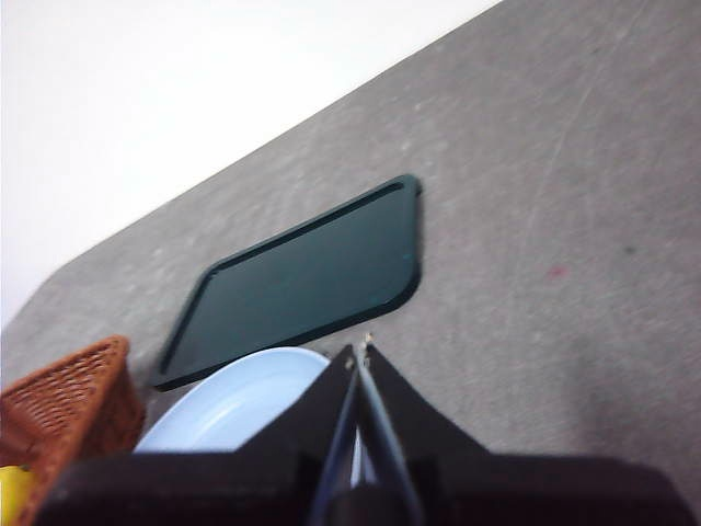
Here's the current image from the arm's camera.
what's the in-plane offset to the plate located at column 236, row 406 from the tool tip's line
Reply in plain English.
0.09 m left and 0.15 m down should do it.
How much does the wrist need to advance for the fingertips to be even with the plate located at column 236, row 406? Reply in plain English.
Something like 0.18 m.
